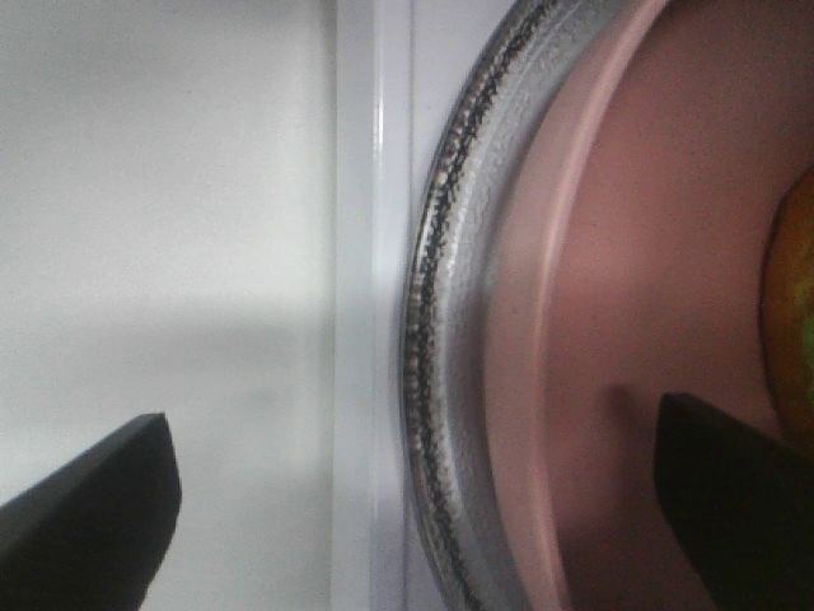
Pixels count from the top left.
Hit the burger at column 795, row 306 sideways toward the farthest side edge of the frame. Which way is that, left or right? left
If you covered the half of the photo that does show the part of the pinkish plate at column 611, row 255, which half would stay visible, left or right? left
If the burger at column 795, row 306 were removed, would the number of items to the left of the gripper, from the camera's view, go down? no
